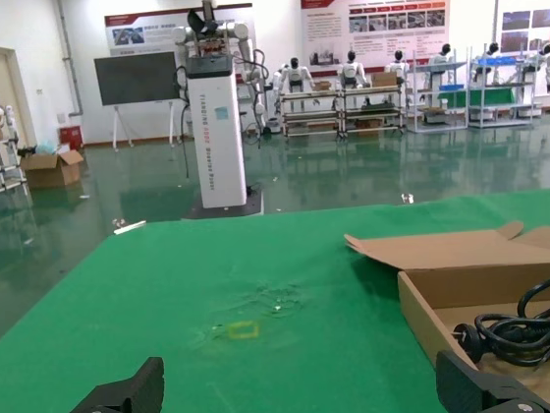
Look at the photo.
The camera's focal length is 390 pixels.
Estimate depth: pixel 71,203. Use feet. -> 13.1 ft
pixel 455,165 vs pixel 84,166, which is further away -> Pixel 84,166
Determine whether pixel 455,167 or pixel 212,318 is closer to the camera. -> Pixel 212,318
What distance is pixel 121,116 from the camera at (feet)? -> 21.4 ft
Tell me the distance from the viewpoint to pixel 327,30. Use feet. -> 20.7 ft
